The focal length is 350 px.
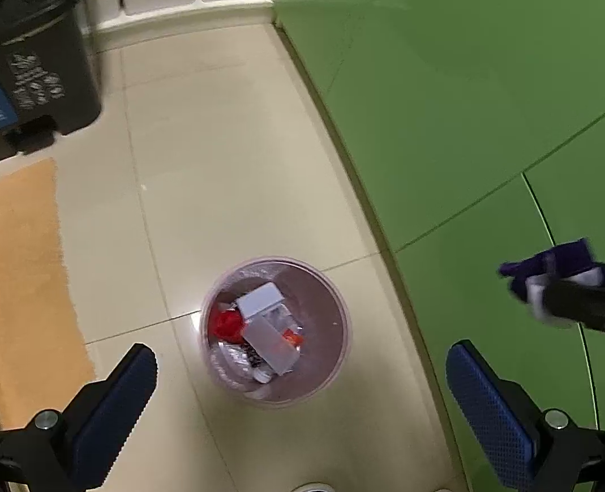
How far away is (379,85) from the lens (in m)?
0.58

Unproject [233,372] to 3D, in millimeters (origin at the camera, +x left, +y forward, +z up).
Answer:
(122, 580, -225)

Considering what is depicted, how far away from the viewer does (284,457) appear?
0.59 m

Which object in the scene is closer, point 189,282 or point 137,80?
point 189,282

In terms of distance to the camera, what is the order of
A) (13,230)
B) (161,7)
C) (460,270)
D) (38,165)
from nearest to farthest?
1. (460,270)
2. (13,230)
3. (38,165)
4. (161,7)

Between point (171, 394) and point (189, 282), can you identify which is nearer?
point (171, 394)

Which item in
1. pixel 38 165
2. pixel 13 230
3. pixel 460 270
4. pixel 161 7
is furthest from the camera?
pixel 161 7

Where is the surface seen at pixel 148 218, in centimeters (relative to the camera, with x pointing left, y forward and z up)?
(31.9, 67.2, 5.8)

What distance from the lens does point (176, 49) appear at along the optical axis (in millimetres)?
817

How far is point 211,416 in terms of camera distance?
0.59m

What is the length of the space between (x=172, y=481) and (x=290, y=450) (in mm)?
244

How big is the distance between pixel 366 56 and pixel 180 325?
623mm

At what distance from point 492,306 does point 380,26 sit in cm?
50.3

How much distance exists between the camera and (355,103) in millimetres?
672

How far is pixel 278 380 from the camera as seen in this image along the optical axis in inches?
22.34

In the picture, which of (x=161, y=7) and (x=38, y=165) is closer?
(x=38, y=165)

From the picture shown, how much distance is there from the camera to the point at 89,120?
68.9 centimetres

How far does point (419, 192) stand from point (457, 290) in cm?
18.1

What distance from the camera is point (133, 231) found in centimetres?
65.6

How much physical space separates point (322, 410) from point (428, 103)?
59.0 cm

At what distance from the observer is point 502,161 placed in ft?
1.28

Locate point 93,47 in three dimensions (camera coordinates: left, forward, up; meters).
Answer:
(0.519, 0.646, 0.497)

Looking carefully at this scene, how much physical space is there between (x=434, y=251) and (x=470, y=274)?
9.1 cm
